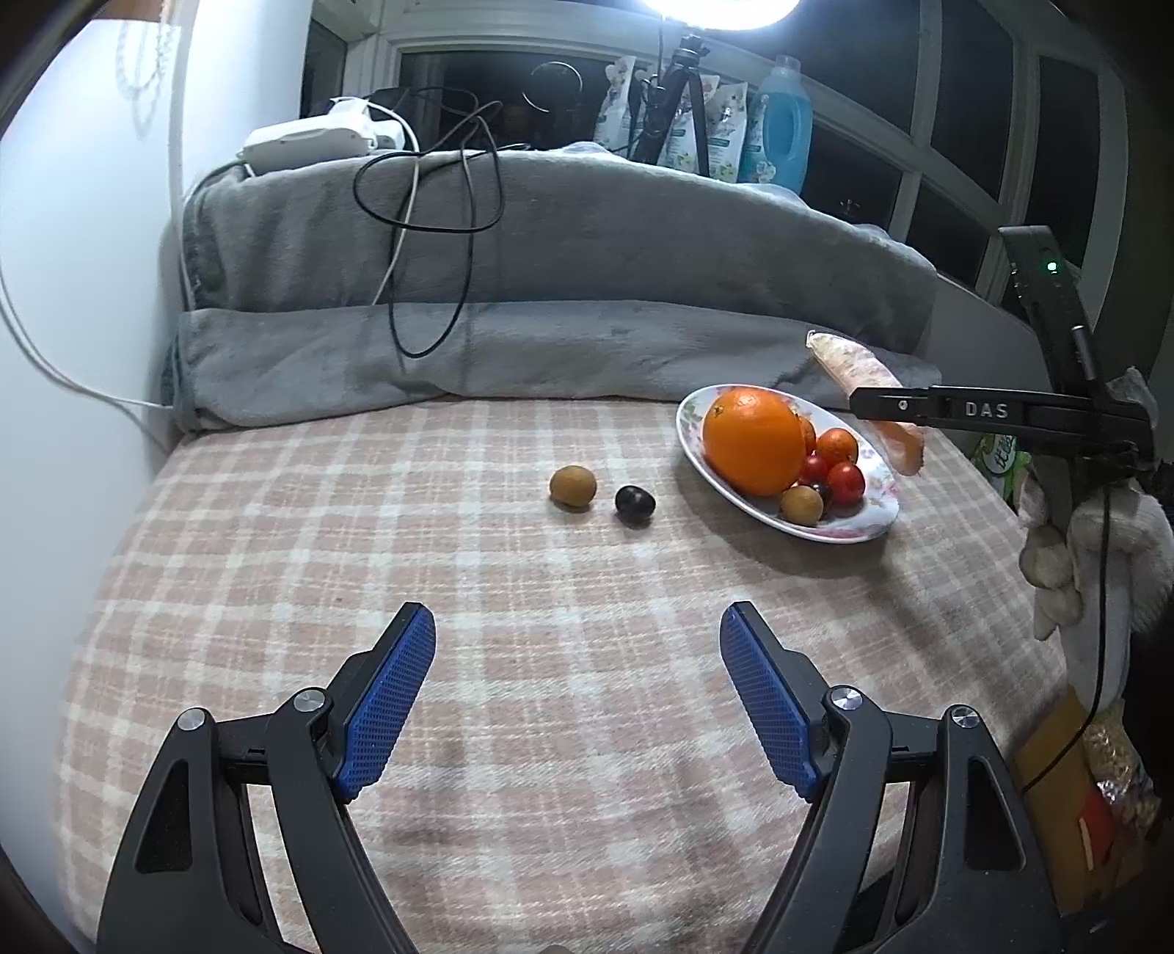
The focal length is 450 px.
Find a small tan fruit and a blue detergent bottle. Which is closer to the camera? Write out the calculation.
Small tan fruit: at (572, 485), depth ~ 26.7 cm
Blue detergent bottle: at (776, 147), depth ~ 54.3 cm
Compare the depths: 26.7 < 54.3
Answer: small tan fruit
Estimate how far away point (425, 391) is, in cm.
34.5
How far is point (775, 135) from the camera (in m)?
0.535
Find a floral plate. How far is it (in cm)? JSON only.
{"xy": [870, 521], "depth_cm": 25.7}
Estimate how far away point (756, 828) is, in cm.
13.6
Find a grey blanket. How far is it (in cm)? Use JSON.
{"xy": [291, 365], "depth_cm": 30.4}
